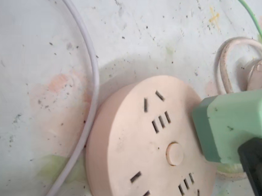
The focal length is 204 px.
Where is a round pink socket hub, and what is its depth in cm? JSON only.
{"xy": [150, 155], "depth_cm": 12.2}
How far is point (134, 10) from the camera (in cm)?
16.4
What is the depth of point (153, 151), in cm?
12.5
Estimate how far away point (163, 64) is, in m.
0.179
